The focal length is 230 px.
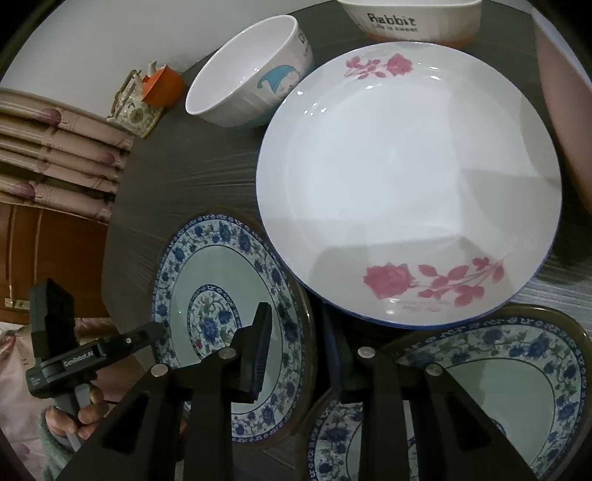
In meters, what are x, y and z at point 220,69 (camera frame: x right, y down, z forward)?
(-0.068, -0.166, 0.152)

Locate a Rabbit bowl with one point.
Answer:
(411, 18)

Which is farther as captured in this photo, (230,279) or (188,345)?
(188,345)

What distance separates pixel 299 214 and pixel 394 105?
0.090 m

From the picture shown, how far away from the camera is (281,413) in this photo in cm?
11.5

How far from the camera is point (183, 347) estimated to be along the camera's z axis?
183mm

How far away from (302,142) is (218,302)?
0.415 feet

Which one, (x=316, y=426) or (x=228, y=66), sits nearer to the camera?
(x=316, y=426)

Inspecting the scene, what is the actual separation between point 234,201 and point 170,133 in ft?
0.781

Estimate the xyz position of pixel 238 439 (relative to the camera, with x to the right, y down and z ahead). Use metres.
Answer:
(-0.042, 0.139, 0.124)

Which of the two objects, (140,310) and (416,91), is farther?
(140,310)

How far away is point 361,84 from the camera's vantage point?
0.115m

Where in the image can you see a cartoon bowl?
(248, 74)

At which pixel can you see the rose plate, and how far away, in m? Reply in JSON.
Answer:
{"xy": [407, 177], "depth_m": 0.105}

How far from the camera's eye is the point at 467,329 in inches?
2.80

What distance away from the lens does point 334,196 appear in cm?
12.4

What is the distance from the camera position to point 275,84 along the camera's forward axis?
0.113m

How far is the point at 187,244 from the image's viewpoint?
0.183m

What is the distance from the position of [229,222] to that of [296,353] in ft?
0.305

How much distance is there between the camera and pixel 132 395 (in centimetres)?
5.0
